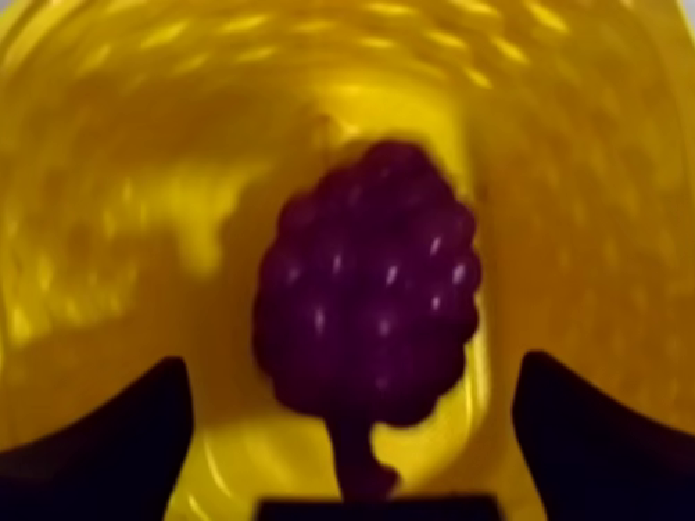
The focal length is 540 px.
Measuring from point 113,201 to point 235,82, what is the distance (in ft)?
0.218

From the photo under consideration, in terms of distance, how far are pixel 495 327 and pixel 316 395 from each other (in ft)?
0.299

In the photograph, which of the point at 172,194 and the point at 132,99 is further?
the point at 172,194

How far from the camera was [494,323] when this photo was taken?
216mm

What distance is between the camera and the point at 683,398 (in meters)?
0.124

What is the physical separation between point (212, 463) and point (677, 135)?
20.9 cm

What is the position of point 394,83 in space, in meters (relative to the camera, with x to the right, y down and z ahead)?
(0.019, -0.073, 0.212)

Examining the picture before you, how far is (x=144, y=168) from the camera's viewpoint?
0.638 feet

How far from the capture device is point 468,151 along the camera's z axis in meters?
0.215

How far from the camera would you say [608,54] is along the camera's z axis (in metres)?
0.135

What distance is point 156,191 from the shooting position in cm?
20.4

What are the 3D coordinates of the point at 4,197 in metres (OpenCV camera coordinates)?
(-0.090, -0.017, 0.119)

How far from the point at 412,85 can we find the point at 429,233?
77mm

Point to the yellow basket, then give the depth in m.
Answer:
[42,208], 0.138 m

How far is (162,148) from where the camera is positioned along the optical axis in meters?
0.198

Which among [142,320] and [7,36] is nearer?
[7,36]

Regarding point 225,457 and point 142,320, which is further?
point 225,457

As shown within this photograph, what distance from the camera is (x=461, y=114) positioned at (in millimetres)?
211
